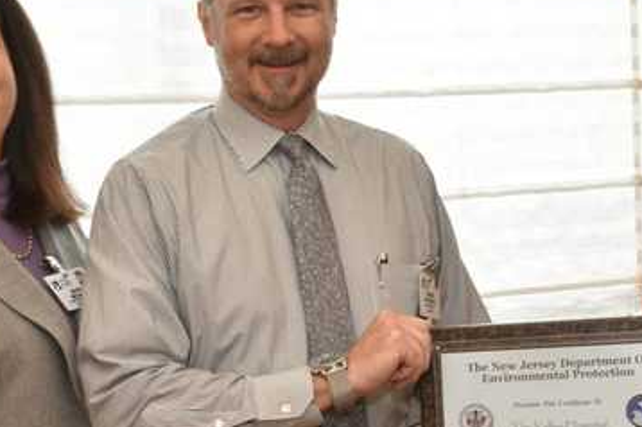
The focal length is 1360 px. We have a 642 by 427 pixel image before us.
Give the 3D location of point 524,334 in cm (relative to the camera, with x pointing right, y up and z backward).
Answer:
(33, -20, -221)

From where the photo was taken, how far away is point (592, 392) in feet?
7.21

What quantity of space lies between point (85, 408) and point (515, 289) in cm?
152

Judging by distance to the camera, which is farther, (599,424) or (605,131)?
(605,131)

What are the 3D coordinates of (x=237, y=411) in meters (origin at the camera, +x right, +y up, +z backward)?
(-0.13, -0.32, -2.18)

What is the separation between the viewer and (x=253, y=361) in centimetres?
231

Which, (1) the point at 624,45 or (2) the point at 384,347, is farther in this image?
(1) the point at 624,45

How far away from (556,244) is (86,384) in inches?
66.0

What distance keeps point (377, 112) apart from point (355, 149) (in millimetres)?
824

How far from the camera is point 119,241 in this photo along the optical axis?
7.58 ft

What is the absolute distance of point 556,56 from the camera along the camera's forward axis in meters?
3.55

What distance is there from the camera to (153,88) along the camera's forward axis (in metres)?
3.17

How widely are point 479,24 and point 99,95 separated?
3.25 ft

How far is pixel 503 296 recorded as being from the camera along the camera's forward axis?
3477 mm

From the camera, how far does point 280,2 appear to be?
240 cm

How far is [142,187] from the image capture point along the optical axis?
235cm

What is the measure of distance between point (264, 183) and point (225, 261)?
173 millimetres

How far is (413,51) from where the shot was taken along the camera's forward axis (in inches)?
134

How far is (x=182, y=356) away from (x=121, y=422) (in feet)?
0.57

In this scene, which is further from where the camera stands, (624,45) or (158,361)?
(624,45)

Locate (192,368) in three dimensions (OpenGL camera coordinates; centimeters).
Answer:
(-22, -26, -229)
